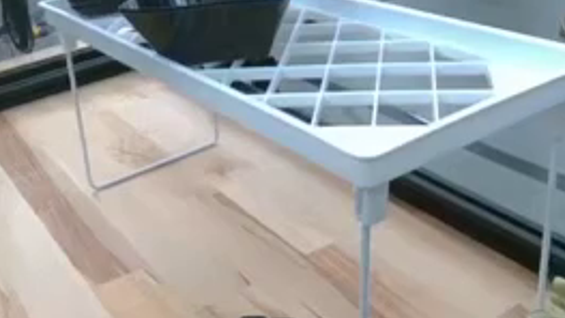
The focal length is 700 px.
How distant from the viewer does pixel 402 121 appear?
0.302 meters

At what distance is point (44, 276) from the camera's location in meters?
0.458

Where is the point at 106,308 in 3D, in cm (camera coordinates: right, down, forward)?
(-11.2, 9.5, 42.7)

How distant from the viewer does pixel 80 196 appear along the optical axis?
0.553 m

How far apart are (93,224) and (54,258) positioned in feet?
0.157

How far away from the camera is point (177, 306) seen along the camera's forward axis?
16.91 inches

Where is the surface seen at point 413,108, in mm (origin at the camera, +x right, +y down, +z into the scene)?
(54, -20, 303)

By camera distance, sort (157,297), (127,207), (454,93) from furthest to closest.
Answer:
(127,207) > (157,297) > (454,93)

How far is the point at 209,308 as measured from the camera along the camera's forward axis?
427 millimetres

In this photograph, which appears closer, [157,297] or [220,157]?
[157,297]

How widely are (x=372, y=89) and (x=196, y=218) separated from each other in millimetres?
231

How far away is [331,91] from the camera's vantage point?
327 mm

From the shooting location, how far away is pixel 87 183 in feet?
1.873

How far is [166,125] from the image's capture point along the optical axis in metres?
0.666

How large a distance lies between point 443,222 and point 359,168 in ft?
0.832

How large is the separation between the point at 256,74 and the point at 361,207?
0.357 ft

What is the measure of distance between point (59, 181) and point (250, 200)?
16.8 cm

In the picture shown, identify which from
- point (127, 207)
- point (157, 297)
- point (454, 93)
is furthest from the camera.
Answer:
point (127, 207)

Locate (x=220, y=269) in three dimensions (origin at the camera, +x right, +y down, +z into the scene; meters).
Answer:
(-0.043, 0.075, 0.463)

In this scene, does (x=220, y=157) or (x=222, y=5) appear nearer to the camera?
(x=222, y=5)

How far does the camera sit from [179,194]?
1.811ft

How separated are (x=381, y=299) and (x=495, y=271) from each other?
7.6 centimetres
